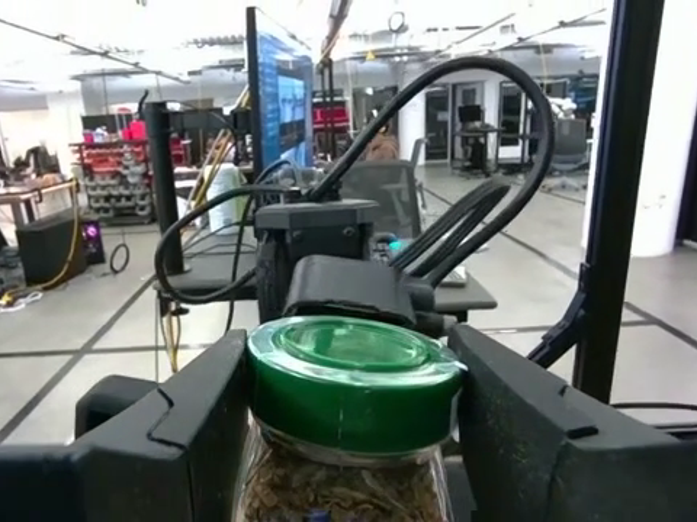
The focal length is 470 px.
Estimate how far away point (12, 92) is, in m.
5.16
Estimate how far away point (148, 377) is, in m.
2.79
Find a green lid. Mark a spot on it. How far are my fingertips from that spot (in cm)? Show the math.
Where the fingertips would meet: pixel (343, 347), depth ~ 11.0 cm
Green lid: pixel (356, 382), depth ~ 8.3 cm
Forward = object depth - fingertip depth = 8.3 - 11.0 = -2.7 cm
Right of the fingertips ~ 0.0 cm
Down from the fingertips ~ 0.1 cm
Straight-line distance = sqrt(forward**2 + right**2 + down**2) = sqrt((-2.7)**2 + 0.0**2 + 0.1**2) = 2.7 cm
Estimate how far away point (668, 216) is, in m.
3.81
